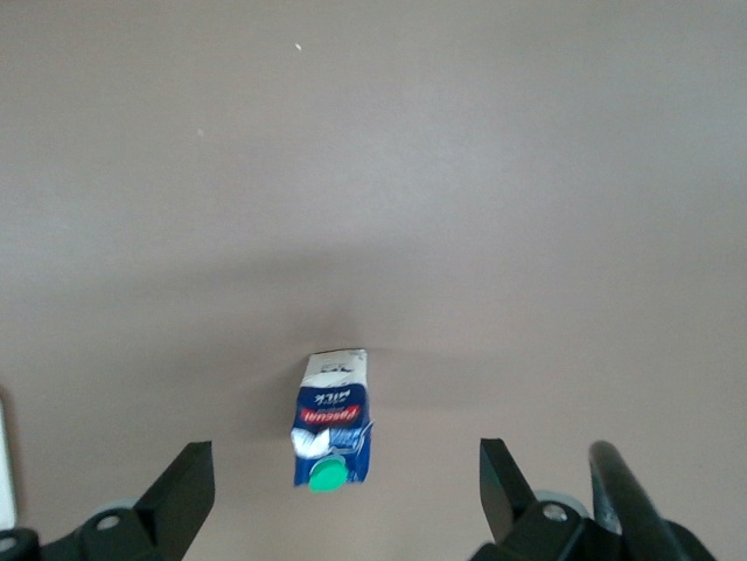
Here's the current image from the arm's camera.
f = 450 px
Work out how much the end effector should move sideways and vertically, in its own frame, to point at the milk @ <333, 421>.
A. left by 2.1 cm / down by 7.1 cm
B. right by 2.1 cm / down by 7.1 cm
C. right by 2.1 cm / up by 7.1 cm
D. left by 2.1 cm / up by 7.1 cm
A. left by 2.1 cm / down by 7.1 cm
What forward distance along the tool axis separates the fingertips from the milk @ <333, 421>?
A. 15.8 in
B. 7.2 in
B. 7.2 in
